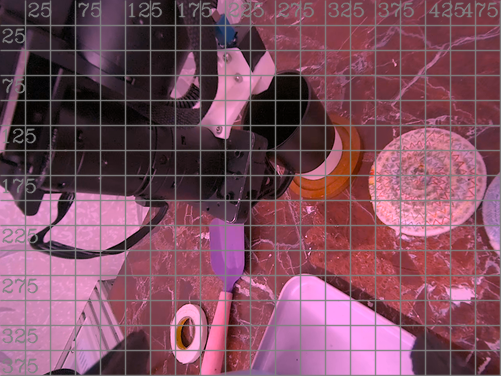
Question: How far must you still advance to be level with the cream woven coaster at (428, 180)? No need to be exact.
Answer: Estimated 179 mm.

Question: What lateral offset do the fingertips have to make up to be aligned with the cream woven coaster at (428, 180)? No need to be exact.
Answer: Estimate: 155 mm to the right.

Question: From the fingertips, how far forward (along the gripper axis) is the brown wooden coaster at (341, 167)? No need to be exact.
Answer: Around 234 mm forward.

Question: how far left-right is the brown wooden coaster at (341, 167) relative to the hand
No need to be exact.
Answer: About 82 mm to the right.

